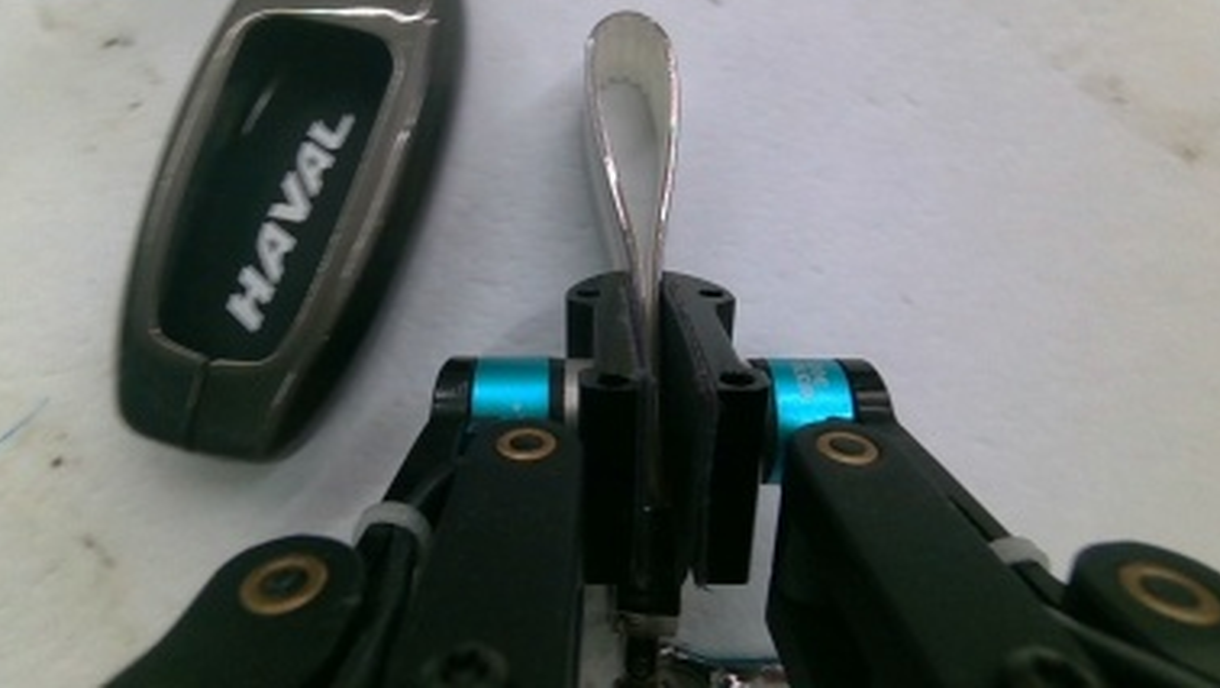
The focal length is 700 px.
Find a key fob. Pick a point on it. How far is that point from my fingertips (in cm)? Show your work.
Where the fingertips would meet: at (638, 340), depth ≈ 11.2 cm
Key fob: at (301, 146), depth ≈ 11.1 cm
Forward = object depth - fingertip depth = 11.1 - 11.2 = -0.1 cm
Right of the fingertips ≈ -5.4 cm
Down from the fingertips ≈ -3.1 cm
Total distance = √(forward² + right² + down²) = √((-0.1)² + (-5.4)² + (-3.1)²) = 6.2 cm
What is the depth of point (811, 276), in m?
0.117
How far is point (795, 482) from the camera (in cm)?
7.0
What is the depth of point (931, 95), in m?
0.127
